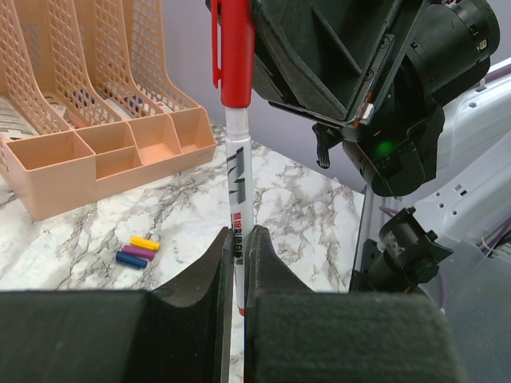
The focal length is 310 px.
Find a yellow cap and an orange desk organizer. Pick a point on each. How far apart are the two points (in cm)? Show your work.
Yellow cap: pixel (144, 243), depth ≈ 43.4 cm
Orange desk organizer: pixel (140, 144), depth ≈ 55.1 cm
Gap across the image ≈ 16.6 cm
Depth gap = 55.1 - 43.4 = 11.7 cm
Total distance = √(gap across the image² + depth gap²) = √(16.6² + 11.7²) = 20.3 cm
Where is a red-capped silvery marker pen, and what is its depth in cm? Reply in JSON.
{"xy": [238, 32], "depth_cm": 9.9}
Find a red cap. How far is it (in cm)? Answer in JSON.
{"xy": [235, 75], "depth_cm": 10.5}
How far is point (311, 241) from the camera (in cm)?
55.8
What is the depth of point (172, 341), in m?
0.040
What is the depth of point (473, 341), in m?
0.494
